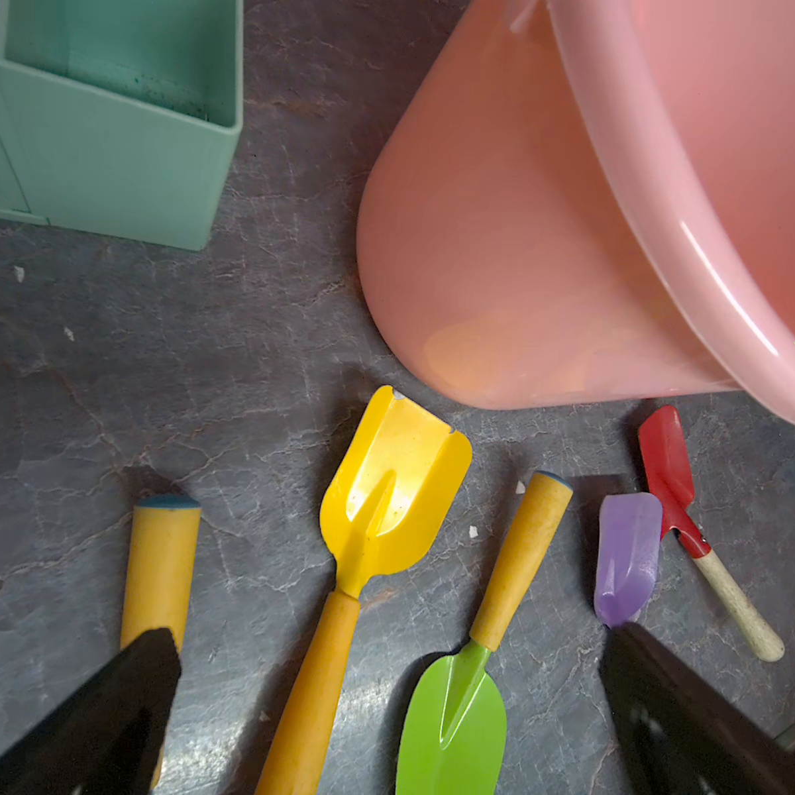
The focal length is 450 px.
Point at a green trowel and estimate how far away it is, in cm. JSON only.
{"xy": [455, 721], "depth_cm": 25.1}
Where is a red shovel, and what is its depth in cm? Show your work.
Pixel: (662, 442)
Opposite edges: (646, 421), (743, 634)
Size in the image = sqrt((743 - 646)^2 + (634 - 421)^2) = 234 px
Actual size ≈ 18.4 cm
Depth = focal length * actual size / size in the image = 450 * 18.4 / 234 = 35.4 cm
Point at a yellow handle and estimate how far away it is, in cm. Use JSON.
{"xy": [548, 495], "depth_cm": 26.8}
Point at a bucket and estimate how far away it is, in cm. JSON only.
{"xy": [640, 203], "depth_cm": 9.6}
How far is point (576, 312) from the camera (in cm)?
14.8
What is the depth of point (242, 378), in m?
0.225
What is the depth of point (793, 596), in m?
0.465
